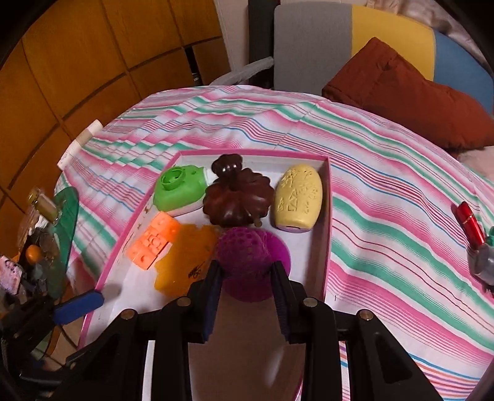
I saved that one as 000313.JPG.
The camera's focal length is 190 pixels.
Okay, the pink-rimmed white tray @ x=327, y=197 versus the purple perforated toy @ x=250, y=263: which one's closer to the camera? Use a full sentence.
Of the pink-rimmed white tray @ x=327, y=197 and the purple perforated toy @ x=250, y=263, nearest the camera position is the purple perforated toy.
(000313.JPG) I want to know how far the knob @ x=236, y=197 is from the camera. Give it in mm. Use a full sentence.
The depth of the knob @ x=236, y=197 is 152mm.
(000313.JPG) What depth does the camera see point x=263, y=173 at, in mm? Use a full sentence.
Seen from the camera, point x=263, y=173 lies at a depth of 209mm.
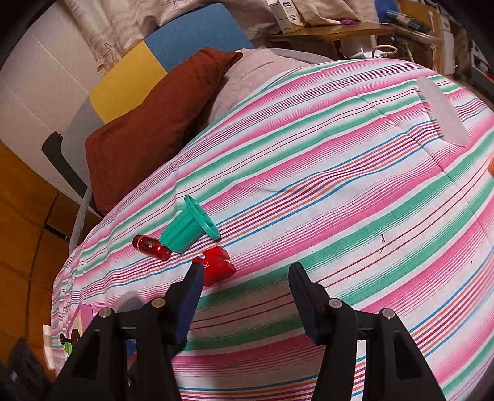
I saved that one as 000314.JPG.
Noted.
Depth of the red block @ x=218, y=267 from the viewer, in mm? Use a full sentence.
The camera sees the red block @ x=218, y=267 at a depth of 172mm.
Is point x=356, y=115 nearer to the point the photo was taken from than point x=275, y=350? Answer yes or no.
No
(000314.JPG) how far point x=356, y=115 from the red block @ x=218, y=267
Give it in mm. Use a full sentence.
The estimated distance from the red block @ x=218, y=267 to point x=356, y=115 is 260mm.
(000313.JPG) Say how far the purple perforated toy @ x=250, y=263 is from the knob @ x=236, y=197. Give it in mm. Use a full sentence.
The Euclidean distance from the purple perforated toy @ x=250, y=263 to the knob @ x=236, y=197 measures 67mm.
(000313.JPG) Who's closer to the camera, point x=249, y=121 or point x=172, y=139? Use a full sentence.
In the comparison between point x=249, y=121 and point x=172, y=139, the closer to the camera is point x=249, y=121.
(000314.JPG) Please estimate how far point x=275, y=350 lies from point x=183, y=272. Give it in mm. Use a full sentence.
The straight-line distance between point x=275, y=350 and point x=183, y=272 is 132mm.
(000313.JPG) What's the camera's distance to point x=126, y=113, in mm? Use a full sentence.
The distance from the camera to point x=126, y=113 is 551mm.
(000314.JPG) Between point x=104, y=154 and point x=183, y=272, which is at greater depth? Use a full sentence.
Of point x=104, y=154 and point x=183, y=272, the one with the larger depth is point x=104, y=154.
